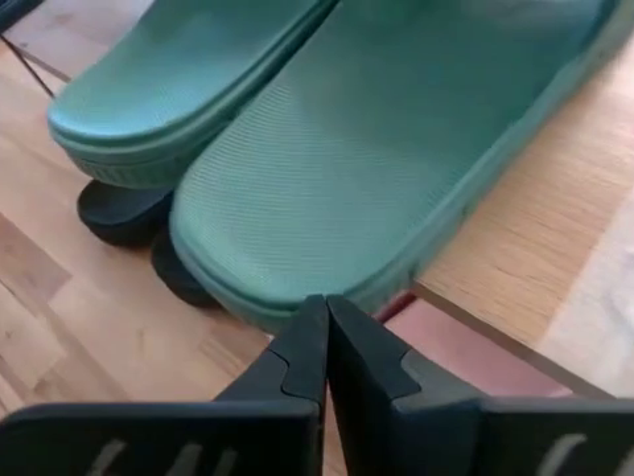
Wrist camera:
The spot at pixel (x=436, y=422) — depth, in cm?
4.6 cm

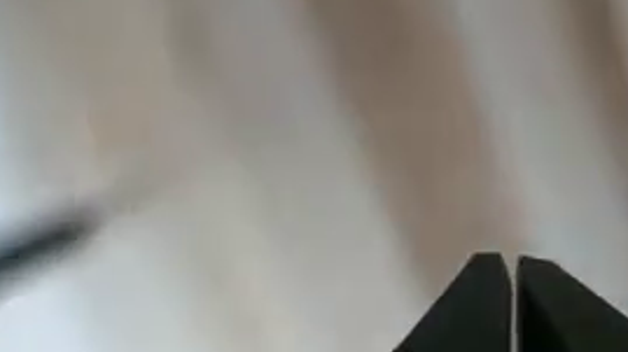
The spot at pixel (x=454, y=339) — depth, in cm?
7.6 cm

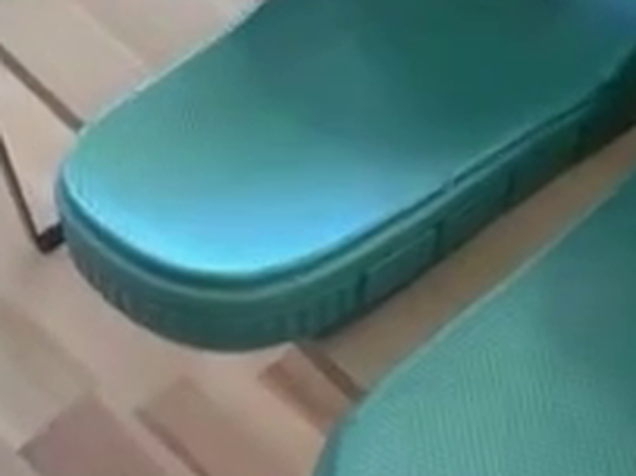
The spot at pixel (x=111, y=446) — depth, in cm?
38.9 cm

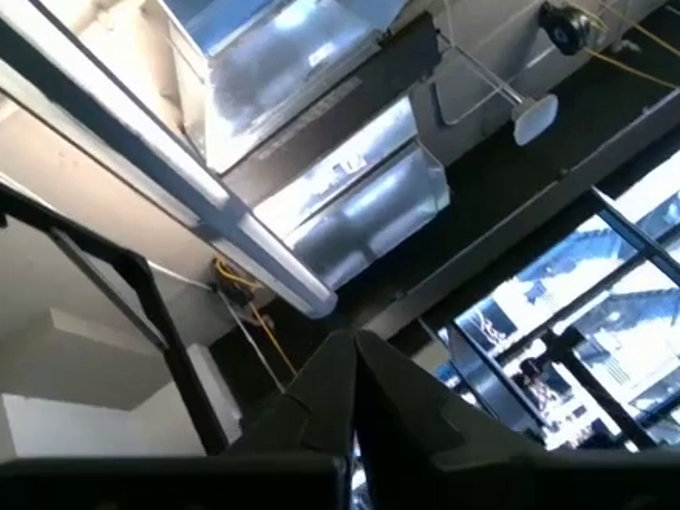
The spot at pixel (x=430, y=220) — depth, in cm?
382.8 cm

